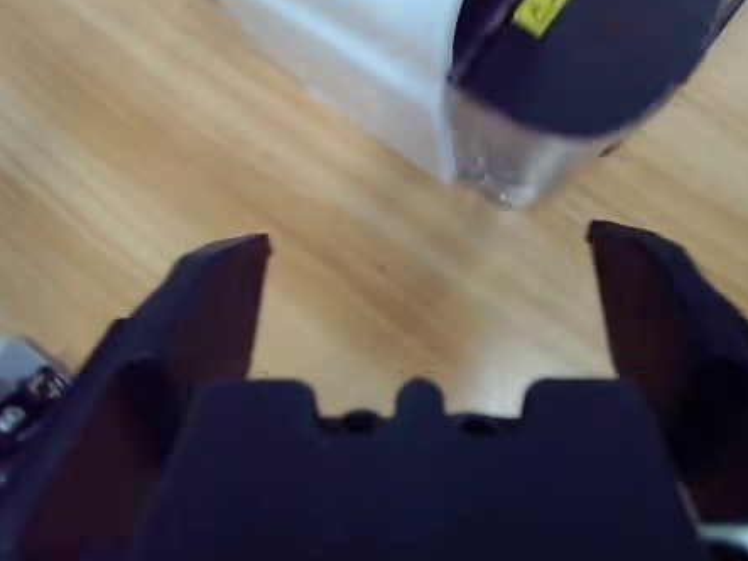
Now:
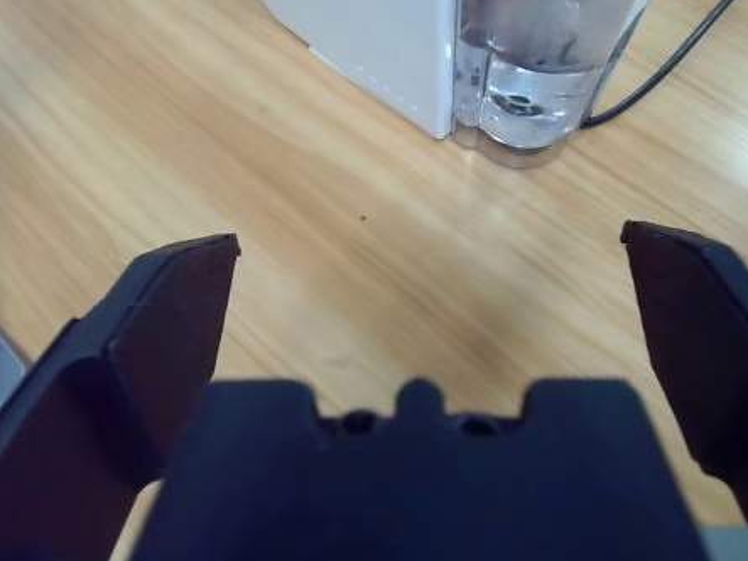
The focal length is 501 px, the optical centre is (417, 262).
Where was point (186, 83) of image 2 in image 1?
[196, 137]
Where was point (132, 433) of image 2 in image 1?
on the gripper
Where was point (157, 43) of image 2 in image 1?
[159, 92]
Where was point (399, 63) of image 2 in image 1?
[400, 137]
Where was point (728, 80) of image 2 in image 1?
[732, 93]
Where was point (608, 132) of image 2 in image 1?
[611, 164]
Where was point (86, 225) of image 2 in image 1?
[137, 291]
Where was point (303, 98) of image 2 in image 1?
[309, 146]
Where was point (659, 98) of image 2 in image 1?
[660, 120]
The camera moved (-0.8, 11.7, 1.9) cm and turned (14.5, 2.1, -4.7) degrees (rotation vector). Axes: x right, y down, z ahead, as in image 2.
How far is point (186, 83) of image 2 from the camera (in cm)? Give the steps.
Match in image 1: (196, 137)
Lens distortion: small
Without the rotation = (196, 137) rotated by (-14.5, -2.1, 4.7) degrees = (187, 247)
Disparity in y = 247 - 83 = 164 px
Pixels from centre = 247 - 262 = -15 px
Depth = (focal length · move down - pixels from centre · move ahead) / disparity = (501 · 11.7 - (-15) · 1.9) / 164 = (5861.7 - (-28.5)) / 164 = 5890.2 / 164 = 35.9 cm
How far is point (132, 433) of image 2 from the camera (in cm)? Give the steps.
Match in image 1: it moves with the camera, so can't triangulate
Depth by eye ≈ 8.0 cm
